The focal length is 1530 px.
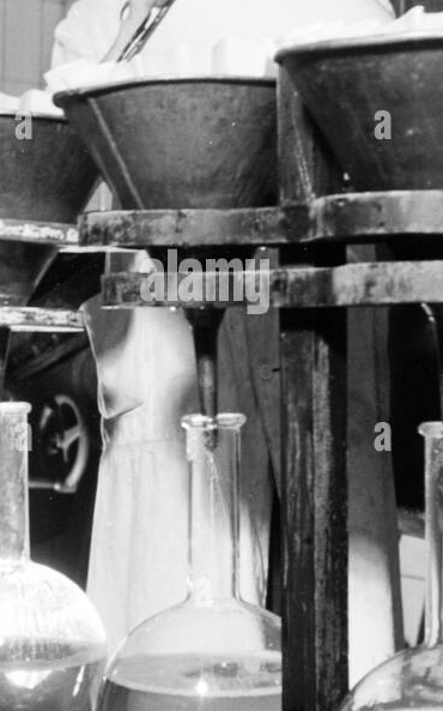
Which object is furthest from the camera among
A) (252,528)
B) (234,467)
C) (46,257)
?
(252,528)

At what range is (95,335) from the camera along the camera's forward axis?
192 cm

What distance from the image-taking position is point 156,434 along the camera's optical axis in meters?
1.98

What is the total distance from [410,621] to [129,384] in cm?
205

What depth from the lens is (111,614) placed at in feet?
6.68

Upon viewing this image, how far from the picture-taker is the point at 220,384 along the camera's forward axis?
2.01 meters

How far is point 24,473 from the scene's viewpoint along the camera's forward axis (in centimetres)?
129

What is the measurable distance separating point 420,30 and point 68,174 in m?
0.55

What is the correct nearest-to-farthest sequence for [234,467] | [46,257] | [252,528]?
[234,467]
[46,257]
[252,528]

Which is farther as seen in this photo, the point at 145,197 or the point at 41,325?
the point at 41,325

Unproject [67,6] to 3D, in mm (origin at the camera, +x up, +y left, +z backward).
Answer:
(1120, 495, -4904)

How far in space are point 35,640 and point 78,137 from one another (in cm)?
42

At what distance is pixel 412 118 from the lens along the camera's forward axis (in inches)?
34.6

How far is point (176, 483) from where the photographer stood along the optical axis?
1.94 m

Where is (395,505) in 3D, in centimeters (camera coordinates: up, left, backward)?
(-18, -21, -189)

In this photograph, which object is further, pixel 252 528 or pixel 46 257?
pixel 252 528

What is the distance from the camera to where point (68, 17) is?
2.91 m

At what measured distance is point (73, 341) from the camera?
8.12ft

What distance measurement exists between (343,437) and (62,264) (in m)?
0.57

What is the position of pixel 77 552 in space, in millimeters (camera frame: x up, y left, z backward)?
(-358, 263, -2794)

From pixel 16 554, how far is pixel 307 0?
92 centimetres

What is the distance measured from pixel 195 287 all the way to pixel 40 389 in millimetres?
1576

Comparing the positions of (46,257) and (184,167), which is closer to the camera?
(184,167)
